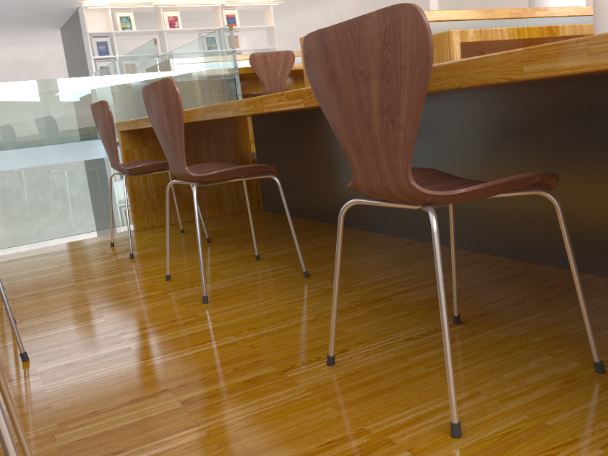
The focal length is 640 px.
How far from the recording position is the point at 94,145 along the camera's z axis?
3522 millimetres

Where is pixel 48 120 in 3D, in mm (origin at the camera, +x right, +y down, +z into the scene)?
(-1329, -560, 3388)

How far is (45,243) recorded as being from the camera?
42.1ft

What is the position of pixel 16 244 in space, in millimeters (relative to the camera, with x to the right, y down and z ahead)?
(-1480, 86, 3357)

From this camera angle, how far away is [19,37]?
11.2m

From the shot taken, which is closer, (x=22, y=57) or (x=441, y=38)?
(x=441, y=38)

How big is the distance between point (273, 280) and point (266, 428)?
1.05m

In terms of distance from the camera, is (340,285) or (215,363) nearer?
(215,363)

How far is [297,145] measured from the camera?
10.8ft

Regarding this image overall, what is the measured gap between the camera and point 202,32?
9748 millimetres

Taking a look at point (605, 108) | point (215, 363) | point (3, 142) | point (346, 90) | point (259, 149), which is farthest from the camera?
point (259, 149)

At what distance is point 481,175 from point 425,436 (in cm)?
127

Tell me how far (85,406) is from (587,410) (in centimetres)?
97

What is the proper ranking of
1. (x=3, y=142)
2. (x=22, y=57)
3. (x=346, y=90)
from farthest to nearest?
1. (x=22, y=57)
2. (x=3, y=142)
3. (x=346, y=90)

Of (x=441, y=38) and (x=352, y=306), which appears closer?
(x=352, y=306)

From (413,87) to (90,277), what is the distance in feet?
6.32

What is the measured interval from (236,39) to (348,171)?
764cm

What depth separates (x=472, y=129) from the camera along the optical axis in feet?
7.02

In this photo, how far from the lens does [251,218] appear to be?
2459 mm

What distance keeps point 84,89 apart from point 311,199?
137 centimetres

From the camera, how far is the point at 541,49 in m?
0.95

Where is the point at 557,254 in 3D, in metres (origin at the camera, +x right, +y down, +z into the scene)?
(0.77, 0.08, 1.91)

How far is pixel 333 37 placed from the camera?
1133 millimetres
